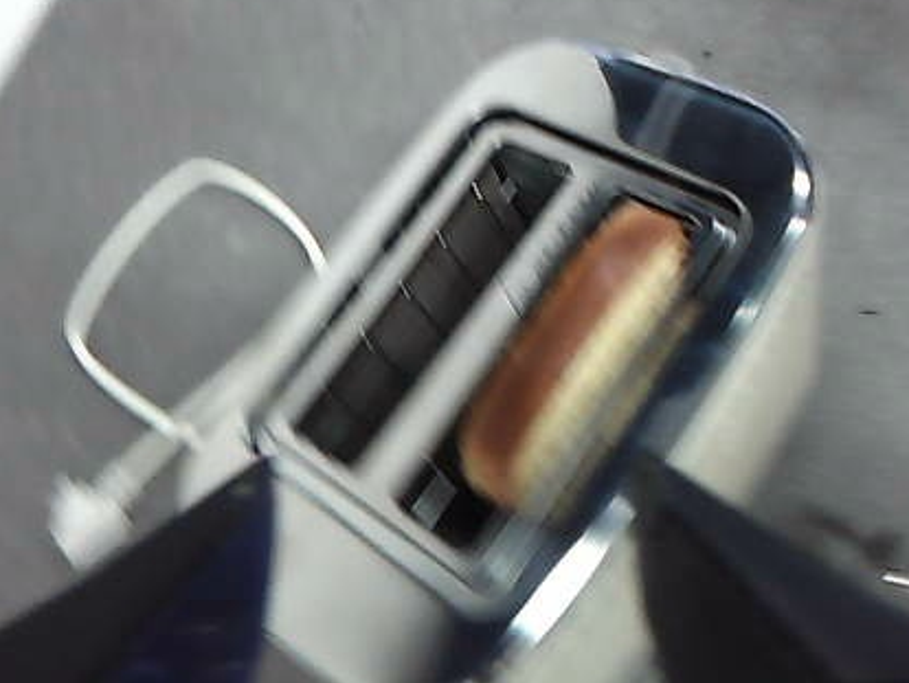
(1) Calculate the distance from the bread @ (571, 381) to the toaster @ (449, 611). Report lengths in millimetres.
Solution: 81
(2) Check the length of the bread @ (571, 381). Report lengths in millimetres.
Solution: 109
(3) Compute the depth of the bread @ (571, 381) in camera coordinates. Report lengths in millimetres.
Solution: 308
